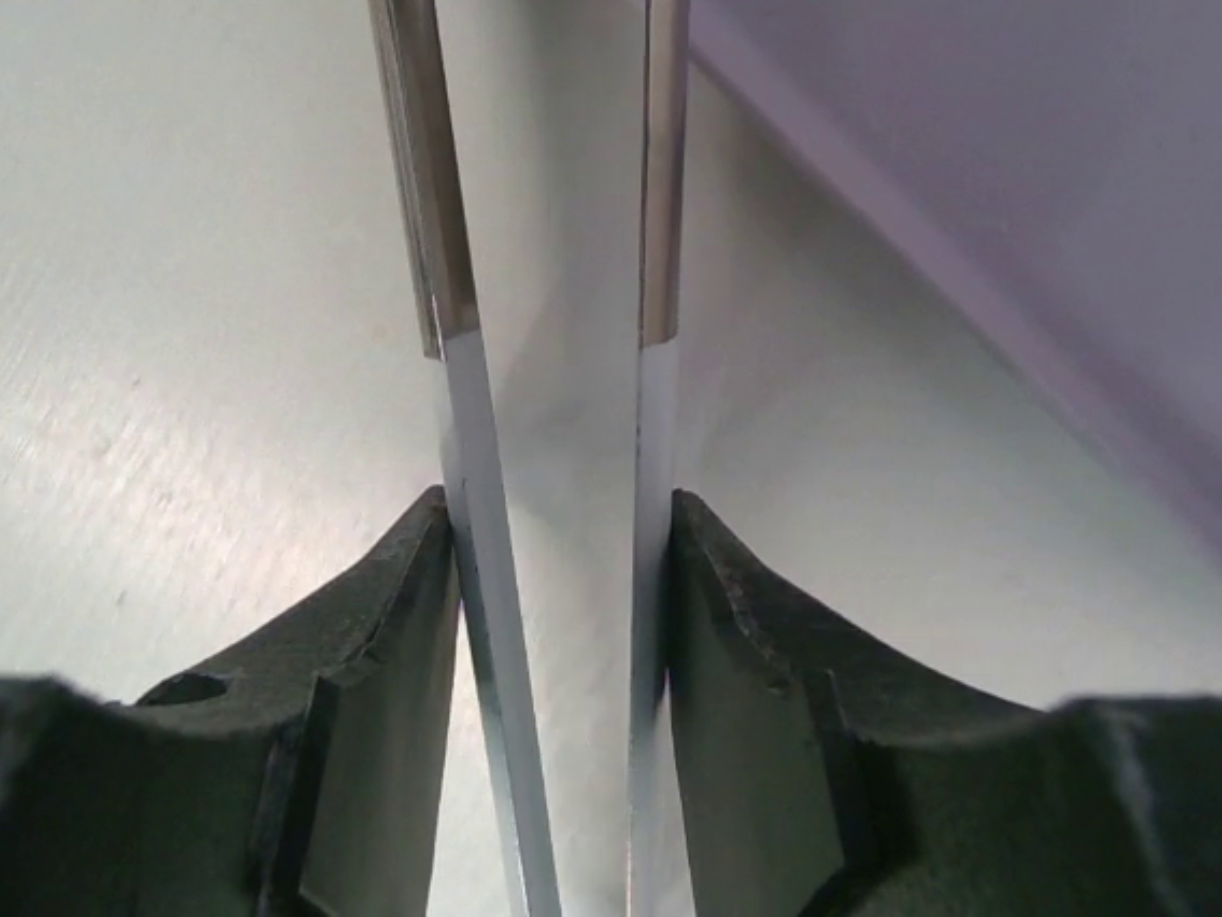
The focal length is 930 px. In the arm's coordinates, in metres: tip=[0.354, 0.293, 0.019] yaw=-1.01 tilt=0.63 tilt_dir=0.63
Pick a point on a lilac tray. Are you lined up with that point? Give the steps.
Lilac tray: pixel (1121, 82)
Where the gripper would land if lowered vertically: (569, 483)
Offset right in the image ~ 0.083 m
Offset up in the image ~ 0.066 m
Image right, in the arm's axes = (cos(yaw), sin(yaw)) = (cos(-1.01), sin(-1.01)) = (0.532, -0.847)
Image up, in the arm's axes = (-sin(yaw), cos(yaw)) = (0.847, 0.532)
Move = offset right * image right + offset up * image up = 0.083 * (0.532, -0.847) + 0.066 * (0.847, 0.532) = (0.100, -0.035) m
Target = tip + move = (0.354, 0.293) + (0.100, -0.035) = (0.454, 0.258) m
Length of the move = sqrt(0.100**2 + (-0.035)**2) = 0.106 m
Lined up (within 0.02 m)? 0.106 >= 0.02, so no
